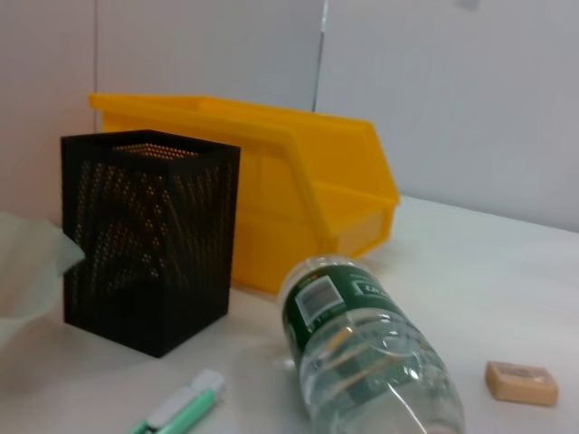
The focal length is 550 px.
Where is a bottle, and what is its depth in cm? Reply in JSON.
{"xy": [362, 353], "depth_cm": 22.2}
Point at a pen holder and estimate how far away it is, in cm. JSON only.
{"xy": [149, 240], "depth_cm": 28.6}
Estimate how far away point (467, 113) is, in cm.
73.7
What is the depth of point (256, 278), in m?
0.399
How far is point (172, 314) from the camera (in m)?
0.303
